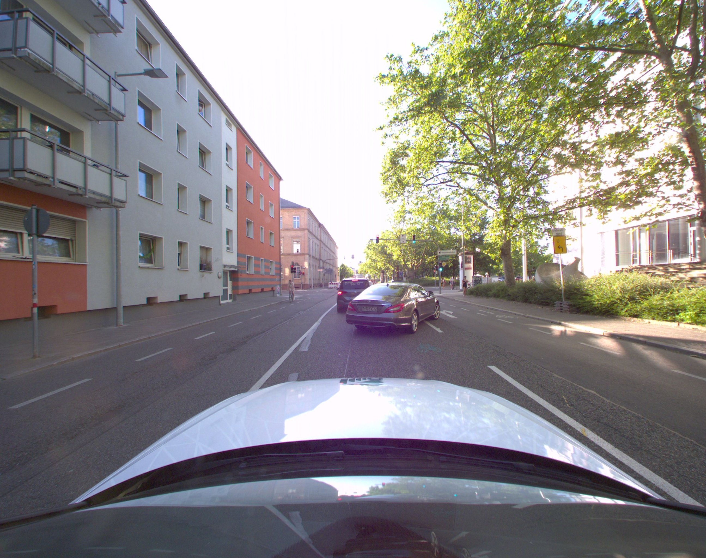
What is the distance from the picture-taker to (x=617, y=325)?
25.8ft

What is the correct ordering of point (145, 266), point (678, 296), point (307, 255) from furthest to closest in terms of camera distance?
point (307, 255), point (145, 266), point (678, 296)

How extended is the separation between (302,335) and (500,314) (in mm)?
8820

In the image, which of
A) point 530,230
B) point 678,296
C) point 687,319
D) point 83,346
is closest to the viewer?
point 83,346

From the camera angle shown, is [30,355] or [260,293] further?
[260,293]

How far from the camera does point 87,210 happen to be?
325 inches

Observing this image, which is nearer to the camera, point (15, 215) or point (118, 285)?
point (15, 215)

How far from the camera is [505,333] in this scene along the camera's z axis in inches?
291

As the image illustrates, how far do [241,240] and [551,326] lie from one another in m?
18.3

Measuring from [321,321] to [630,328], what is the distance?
9.40 meters

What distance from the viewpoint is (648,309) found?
318 inches

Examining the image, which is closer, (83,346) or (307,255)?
(83,346)

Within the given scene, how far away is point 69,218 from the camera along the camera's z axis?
778cm

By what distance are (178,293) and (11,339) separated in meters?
5.81

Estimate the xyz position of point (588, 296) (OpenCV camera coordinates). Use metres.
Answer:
(8.77, 0.73, 10.06)

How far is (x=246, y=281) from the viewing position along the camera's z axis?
1948cm

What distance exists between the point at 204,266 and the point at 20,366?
9550mm

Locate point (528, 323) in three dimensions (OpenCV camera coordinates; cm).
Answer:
(583, 156, 903)

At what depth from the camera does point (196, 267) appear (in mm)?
13710

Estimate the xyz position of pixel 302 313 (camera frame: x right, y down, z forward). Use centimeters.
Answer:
(-269, 171, 1276)

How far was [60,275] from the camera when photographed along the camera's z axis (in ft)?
24.6

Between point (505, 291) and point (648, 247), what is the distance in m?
15.1

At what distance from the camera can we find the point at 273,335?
762 cm
